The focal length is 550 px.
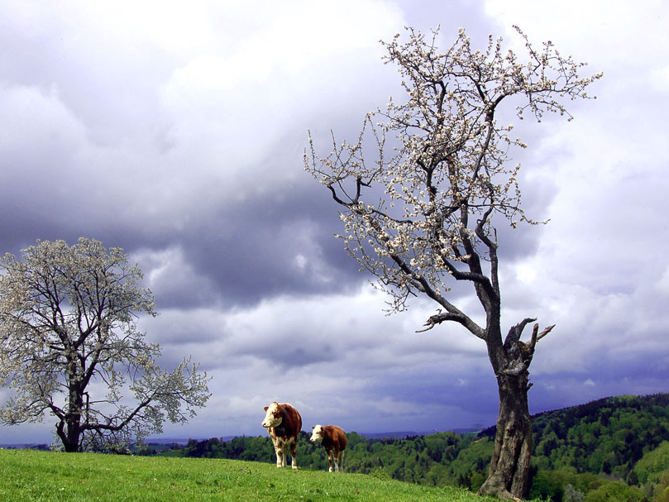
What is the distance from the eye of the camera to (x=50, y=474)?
62.9ft

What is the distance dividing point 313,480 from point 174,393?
22908 mm

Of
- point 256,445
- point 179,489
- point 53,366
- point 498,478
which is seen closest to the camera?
point 179,489

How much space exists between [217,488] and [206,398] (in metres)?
25.8

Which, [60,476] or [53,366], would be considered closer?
[60,476]

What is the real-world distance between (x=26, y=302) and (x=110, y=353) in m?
6.88

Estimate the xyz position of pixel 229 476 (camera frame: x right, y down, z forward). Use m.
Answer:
(-3.96, 8.51, 20.72)

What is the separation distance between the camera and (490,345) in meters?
22.9

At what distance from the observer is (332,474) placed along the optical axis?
27.2 meters

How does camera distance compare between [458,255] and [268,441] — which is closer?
[458,255]

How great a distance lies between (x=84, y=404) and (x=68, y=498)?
26583 millimetres

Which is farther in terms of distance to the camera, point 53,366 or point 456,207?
point 53,366

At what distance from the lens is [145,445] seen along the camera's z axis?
1626 inches

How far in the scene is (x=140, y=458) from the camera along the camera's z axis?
31049 mm

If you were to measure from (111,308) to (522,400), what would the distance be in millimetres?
30599

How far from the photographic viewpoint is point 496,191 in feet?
81.3

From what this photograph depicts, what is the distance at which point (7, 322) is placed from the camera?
3785 cm

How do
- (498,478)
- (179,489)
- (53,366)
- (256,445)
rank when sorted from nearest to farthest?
1. (179,489)
2. (498,478)
3. (53,366)
4. (256,445)

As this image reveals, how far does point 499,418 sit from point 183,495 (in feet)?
41.5

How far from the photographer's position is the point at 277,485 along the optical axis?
19931 millimetres

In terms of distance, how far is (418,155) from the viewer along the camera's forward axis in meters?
24.3

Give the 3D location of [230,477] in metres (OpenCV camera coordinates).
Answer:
(-3.89, 8.47, 20.55)

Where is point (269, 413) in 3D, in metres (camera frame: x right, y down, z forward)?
(-3.43, 8.61, 29.27)
